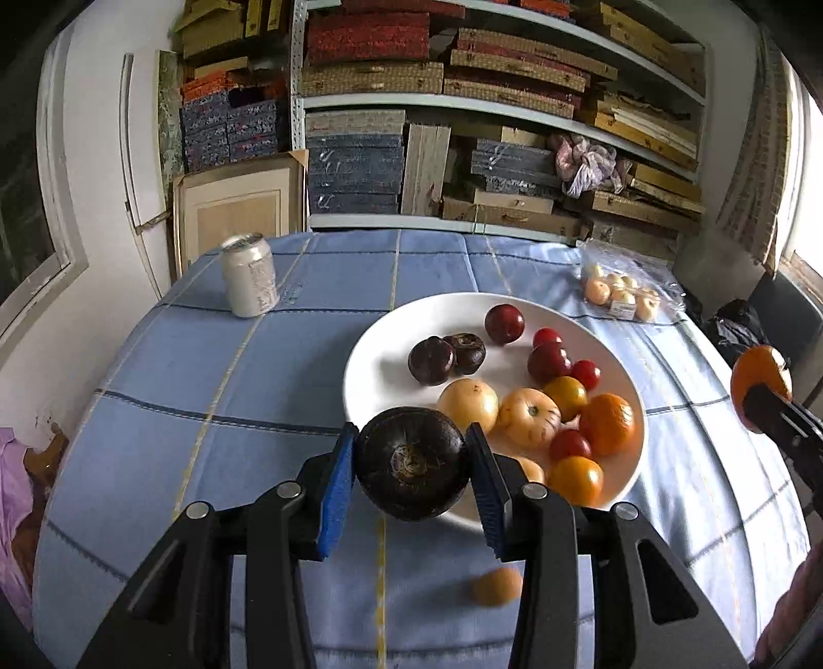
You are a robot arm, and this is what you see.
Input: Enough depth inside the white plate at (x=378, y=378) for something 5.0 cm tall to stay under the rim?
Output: no
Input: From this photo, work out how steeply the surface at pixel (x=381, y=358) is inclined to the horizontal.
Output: roughly 41°
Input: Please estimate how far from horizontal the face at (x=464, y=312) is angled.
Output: roughly 40°
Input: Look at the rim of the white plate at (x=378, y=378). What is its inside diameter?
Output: roughly 24.6 cm
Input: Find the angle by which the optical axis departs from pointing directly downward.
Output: roughly 51°
